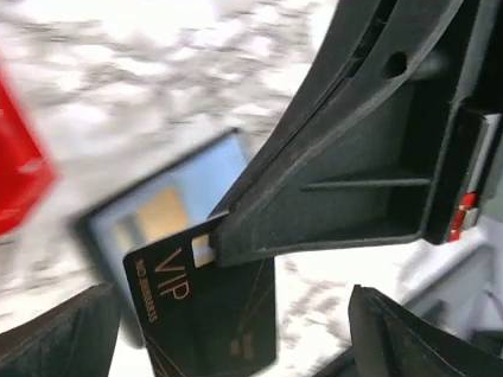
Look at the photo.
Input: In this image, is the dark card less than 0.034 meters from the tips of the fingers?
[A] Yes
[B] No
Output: [A] Yes
